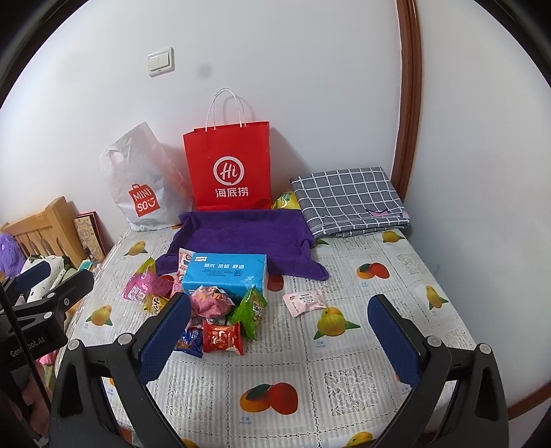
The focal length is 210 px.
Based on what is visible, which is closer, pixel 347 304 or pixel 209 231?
pixel 347 304

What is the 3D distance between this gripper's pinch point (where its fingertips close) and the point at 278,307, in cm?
26.9

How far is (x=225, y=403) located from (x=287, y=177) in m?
0.64

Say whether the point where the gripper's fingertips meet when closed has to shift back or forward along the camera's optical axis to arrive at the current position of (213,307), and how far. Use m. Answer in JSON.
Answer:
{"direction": "forward", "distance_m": 0.188}

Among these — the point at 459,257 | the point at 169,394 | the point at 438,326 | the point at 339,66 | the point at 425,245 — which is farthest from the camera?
the point at 425,245

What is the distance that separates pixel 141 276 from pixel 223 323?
0.19 metres

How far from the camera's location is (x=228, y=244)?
528 millimetres

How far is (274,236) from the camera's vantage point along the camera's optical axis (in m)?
0.55

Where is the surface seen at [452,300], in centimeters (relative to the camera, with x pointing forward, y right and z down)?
(44.6, 50.3, 19.3)

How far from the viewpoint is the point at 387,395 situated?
221mm

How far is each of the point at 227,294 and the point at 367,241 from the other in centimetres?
39.0

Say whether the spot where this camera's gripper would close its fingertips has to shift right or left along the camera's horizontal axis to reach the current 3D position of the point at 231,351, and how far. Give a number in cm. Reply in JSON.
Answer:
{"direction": "left", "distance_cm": 8.1}

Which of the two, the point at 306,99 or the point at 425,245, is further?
the point at 425,245

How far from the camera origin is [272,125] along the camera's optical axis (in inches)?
23.00

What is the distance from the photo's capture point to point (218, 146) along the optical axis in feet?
1.63

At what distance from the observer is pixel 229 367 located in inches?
10.86

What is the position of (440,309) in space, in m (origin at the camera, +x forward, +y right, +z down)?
(0.336, 0.339, 0.158)

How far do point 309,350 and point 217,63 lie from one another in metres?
0.73

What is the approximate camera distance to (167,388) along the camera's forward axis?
0.761 ft

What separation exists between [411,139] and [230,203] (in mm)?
637

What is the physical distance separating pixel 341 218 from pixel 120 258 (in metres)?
0.64

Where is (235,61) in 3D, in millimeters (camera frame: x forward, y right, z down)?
(449, -132, -497)

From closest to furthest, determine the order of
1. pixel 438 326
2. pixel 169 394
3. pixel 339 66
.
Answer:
pixel 169 394, pixel 438 326, pixel 339 66

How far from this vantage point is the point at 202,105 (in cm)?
51.9

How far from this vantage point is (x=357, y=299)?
1.265 ft

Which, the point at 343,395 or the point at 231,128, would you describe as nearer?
the point at 343,395

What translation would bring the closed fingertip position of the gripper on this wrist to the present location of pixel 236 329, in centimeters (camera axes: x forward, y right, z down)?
(18.0, -7.2, 11.4)
